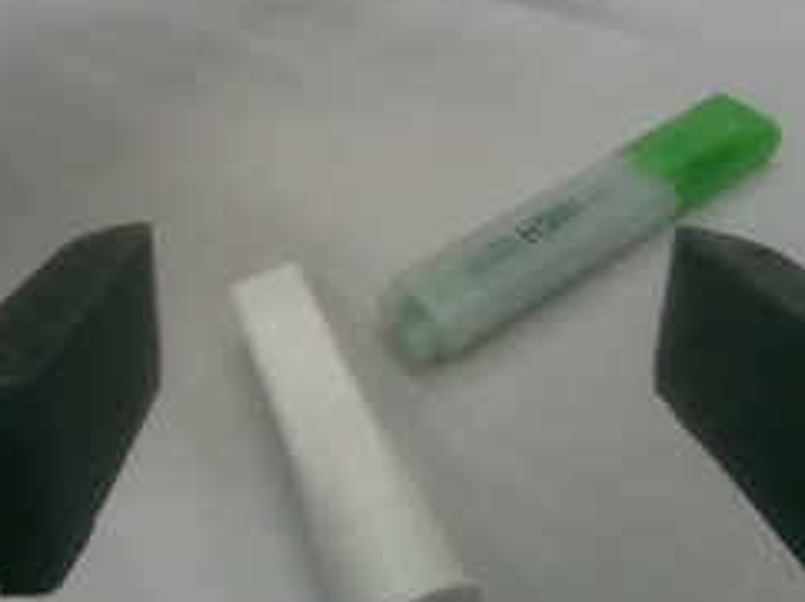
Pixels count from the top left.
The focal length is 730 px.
### Suppose you list the objects from nearest to farthest relative to the camera. Is the white tube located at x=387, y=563 listed earlier than the green cap located at x=706, y=148?
yes

### To wedge a folded napkin into the gap between the green cap located at x=706, y=148 and the white tube, which side of the white tube should it go against, from the camera's view: right or left?
right

### In a Cartesian frame with y pointing up over the image, would subtracting the y of the green cap located at x=706, y=148 from the y of the white tube give a positive or negative number?
negative

### Would light from a torch held at the white tube have to travel right or left across the picture to reach the green cap located at x=706, y=148?
right

